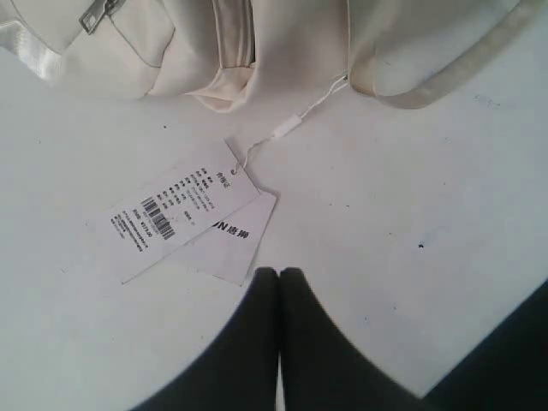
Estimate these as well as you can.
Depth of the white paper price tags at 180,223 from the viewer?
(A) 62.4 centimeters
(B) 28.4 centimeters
(B)
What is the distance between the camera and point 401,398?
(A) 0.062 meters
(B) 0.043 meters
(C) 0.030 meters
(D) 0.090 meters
(A)
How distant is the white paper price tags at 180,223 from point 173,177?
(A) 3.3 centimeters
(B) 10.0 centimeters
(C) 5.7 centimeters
(A)
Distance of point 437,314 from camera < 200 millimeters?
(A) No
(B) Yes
(A)
